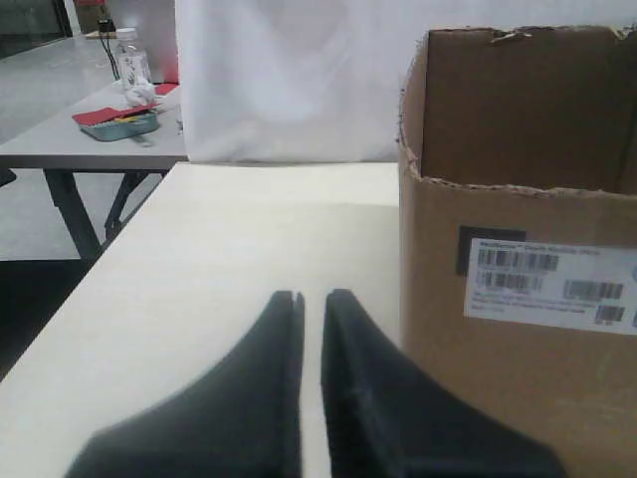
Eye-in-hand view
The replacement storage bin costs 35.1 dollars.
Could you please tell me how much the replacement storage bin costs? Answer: The replacement storage bin costs 35.1 dollars.
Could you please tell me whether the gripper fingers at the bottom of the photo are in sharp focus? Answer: No, the gripper fingers look blurry and out of focus.
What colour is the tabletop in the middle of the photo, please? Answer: White or off-white
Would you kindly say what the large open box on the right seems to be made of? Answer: It seems to be made of brown corrugated cardboard.
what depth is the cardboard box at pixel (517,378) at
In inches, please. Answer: Approx. 10 in.
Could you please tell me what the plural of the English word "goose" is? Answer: Geese
